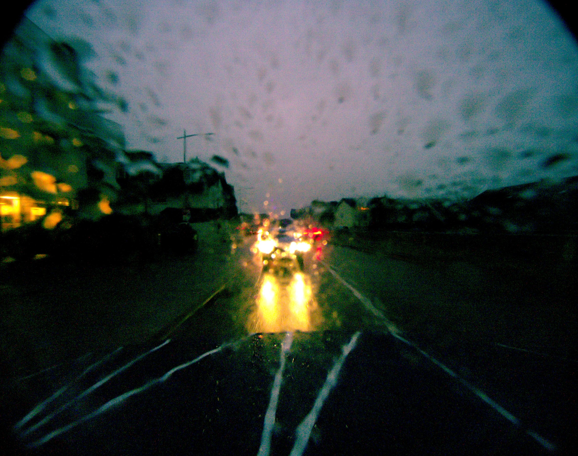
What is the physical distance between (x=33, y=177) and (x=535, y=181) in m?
54.6

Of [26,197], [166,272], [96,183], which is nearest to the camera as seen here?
[166,272]

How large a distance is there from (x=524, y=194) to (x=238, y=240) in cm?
4141

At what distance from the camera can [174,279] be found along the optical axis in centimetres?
660

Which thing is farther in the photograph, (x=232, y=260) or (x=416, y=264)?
(x=232, y=260)

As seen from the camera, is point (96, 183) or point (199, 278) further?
point (96, 183)

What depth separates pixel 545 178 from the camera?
103ft

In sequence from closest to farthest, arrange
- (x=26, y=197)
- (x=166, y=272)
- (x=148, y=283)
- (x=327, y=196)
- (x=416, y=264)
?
(x=148, y=283) → (x=166, y=272) → (x=416, y=264) → (x=26, y=197) → (x=327, y=196)

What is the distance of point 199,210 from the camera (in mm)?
24490

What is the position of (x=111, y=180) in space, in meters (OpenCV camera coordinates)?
(-12.09, -3.36, 13.71)

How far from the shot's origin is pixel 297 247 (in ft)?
28.4

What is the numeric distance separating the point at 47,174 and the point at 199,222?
39.7 feet

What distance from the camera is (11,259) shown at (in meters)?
7.14

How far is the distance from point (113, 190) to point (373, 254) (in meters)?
17.5

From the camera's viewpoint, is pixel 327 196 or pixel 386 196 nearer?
pixel 386 196

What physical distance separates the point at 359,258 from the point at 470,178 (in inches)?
675

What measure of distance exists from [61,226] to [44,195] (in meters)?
4.61

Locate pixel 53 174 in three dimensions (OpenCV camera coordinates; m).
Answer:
(-12.04, -2.84, 10.34)

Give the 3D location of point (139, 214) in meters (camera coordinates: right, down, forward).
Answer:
(-17.76, -1.83, 23.91)

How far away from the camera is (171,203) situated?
24591mm

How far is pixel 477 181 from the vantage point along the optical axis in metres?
18.4

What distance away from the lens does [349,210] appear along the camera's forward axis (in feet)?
180

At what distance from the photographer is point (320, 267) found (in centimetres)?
834
